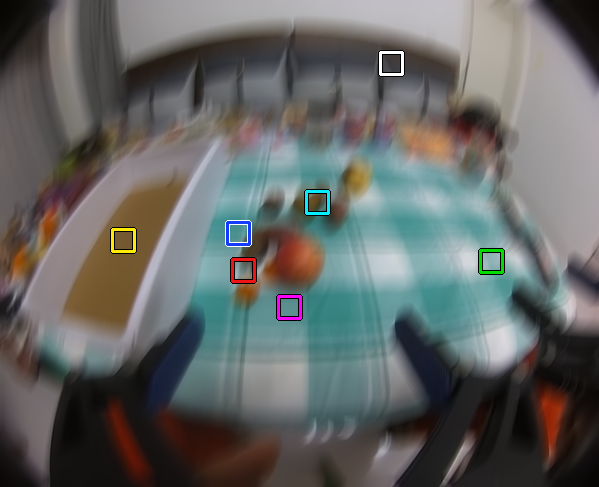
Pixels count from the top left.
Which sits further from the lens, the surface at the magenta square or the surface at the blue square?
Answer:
The surface at the blue square
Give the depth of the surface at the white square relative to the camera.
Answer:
104.7 centimetres
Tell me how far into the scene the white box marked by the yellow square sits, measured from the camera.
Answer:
38.1 centimetres
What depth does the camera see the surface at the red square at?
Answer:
34.2 centimetres
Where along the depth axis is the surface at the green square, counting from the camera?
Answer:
34.1 centimetres
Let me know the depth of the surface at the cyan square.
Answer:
40.5 centimetres
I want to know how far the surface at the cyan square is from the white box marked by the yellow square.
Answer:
40.2 centimetres
